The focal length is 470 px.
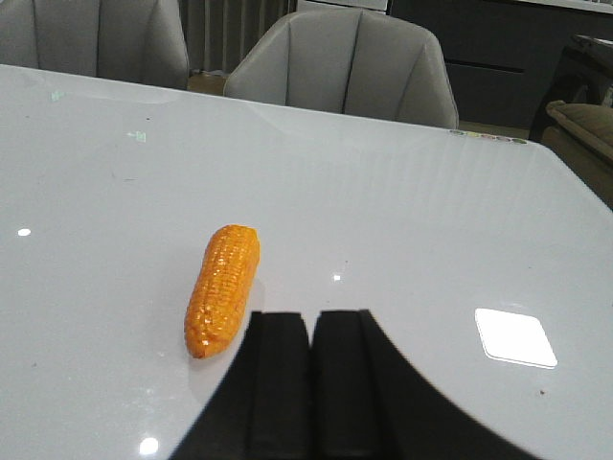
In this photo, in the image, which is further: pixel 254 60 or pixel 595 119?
pixel 595 119

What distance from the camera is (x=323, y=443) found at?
75mm

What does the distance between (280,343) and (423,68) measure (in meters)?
0.972

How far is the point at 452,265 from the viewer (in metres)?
0.469

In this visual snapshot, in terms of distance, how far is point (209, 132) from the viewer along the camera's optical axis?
0.719 meters

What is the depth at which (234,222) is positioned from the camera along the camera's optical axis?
0.494 metres

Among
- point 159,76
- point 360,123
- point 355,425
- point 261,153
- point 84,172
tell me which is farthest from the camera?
point 159,76

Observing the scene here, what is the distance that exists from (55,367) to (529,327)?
0.361m

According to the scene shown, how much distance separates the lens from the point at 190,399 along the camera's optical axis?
0.978ft

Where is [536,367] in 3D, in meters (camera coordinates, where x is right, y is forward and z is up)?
(0.176, 0.358, -0.112)

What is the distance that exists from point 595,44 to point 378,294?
1.987 m

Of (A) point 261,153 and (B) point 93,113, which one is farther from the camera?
(B) point 93,113

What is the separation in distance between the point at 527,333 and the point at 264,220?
0.269 m

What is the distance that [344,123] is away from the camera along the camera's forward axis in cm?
84.1

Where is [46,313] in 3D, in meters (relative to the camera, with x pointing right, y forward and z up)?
(-0.188, 0.349, -0.070)

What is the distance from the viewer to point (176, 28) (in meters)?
1.102

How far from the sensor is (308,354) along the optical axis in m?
0.097

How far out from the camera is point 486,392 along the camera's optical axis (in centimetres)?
33.0

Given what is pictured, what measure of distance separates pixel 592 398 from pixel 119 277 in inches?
14.61

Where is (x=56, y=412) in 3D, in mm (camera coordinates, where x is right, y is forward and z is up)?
(-145, 279, -114)

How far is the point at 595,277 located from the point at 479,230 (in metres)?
0.121

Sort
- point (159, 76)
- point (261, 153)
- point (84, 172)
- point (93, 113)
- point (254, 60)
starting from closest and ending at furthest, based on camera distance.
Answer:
point (84, 172), point (261, 153), point (93, 113), point (254, 60), point (159, 76)
